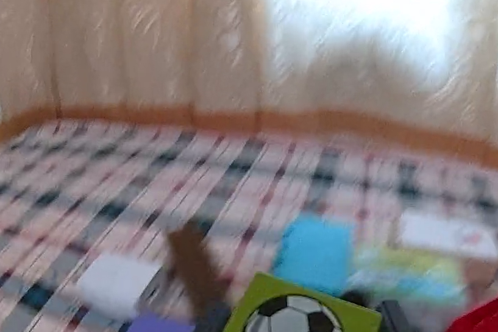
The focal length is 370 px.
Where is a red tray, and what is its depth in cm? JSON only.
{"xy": [492, 327], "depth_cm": 19.0}
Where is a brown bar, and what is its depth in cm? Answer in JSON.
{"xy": [194, 266], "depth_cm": 22.6}
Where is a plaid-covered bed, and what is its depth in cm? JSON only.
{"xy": [8, 226], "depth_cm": 25.9}
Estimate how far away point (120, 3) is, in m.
0.356
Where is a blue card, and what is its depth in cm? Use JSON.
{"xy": [316, 251], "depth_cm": 22.2}
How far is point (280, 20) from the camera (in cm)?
35.0
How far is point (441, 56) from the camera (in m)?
0.355
